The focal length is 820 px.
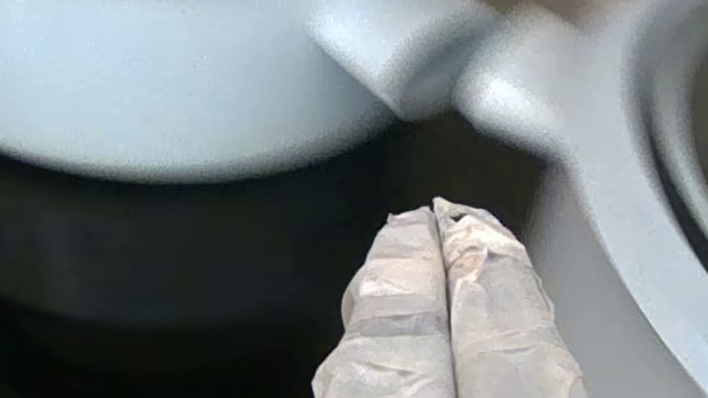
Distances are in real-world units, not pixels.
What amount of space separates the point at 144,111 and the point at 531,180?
0.19m

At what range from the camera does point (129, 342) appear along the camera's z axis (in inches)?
12.18

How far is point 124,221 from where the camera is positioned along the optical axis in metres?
0.36

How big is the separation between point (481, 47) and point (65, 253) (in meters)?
0.19

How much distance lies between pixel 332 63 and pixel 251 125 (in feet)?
0.14

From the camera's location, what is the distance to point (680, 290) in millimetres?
193

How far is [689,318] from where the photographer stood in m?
0.19

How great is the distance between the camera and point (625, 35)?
10.20 inches

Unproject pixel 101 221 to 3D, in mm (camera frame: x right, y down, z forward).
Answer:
(-110, 10, 362)

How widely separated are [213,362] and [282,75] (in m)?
0.12

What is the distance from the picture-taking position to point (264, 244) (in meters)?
0.36

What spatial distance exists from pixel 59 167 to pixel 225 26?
12.1 cm

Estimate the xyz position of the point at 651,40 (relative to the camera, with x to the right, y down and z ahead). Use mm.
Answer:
(95, -50, 263)

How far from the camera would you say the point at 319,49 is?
0.33 metres

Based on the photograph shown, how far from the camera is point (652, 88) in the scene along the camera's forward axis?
25.1 centimetres

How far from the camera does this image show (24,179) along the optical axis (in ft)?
1.22

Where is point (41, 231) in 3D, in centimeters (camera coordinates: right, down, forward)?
(-13.2, 1.4, 35.2)

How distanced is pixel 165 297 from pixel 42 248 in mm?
59
